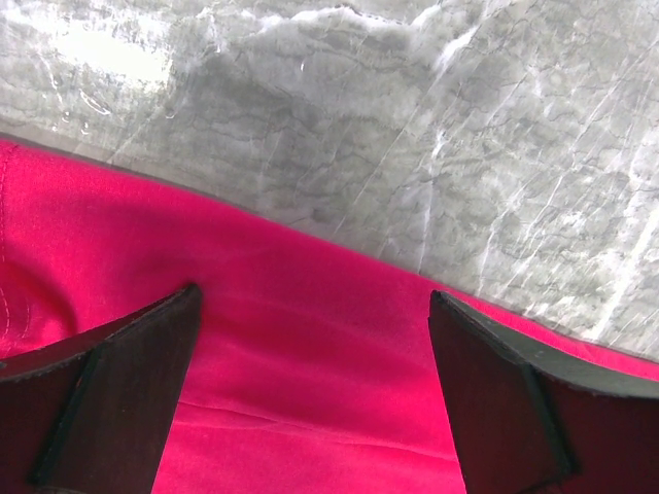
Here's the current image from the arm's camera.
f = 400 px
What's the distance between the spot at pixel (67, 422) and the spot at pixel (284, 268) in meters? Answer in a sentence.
A straight line from the spot at pixel (67, 422) to the spot at pixel (284, 268) would be 0.089 m long.

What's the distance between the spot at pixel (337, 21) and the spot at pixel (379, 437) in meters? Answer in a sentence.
A straight line from the spot at pixel (337, 21) to the spot at pixel (379, 437) would be 0.180 m long.

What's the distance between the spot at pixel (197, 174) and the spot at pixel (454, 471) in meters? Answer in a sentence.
A straight line from the spot at pixel (197, 174) to the spot at pixel (454, 471) would be 0.207 m long.

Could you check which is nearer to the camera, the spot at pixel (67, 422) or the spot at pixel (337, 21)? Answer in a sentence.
Looking at the spot at pixel (67, 422) and the spot at pixel (337, 21), what sits nearer the lens is the spot at pixel (67, 422).

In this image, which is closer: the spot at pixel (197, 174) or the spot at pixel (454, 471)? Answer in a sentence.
Of the spot at pixel (454, 471) and the spot at pixel (197, 174), the one nearer the lens is the spot at pixel (197, 174).

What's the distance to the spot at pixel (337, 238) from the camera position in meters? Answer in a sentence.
The camera is separated from the spot at pixel (337, 238) by 0.160 m.

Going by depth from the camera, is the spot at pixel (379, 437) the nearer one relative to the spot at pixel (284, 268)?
No.

